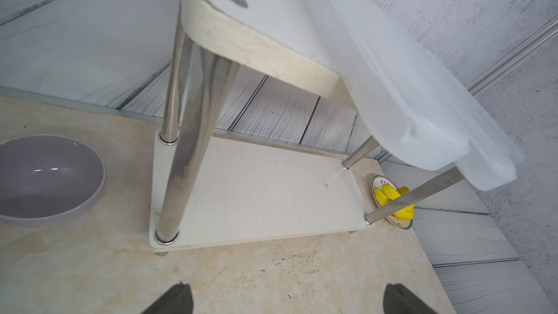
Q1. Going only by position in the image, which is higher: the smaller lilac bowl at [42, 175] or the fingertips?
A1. the smaller lilac bowl at [42, 175]

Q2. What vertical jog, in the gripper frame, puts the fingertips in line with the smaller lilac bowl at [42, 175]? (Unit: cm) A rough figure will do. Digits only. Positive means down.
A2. 4

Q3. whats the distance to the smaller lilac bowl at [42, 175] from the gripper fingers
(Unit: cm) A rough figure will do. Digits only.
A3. 37

